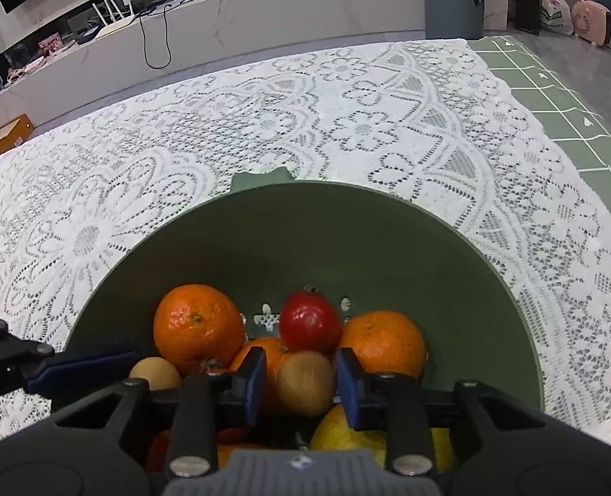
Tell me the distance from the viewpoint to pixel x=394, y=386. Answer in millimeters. Around 93 millimeters.
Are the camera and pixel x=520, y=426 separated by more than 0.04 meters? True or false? True.
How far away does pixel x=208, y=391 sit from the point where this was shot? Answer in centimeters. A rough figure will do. Around 9 centimeters.
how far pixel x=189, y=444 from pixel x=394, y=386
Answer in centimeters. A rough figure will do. Around 6 centimeters.
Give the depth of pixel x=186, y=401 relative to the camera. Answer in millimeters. Around 80 millimeters.
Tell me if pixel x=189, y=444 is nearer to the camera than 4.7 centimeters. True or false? False.
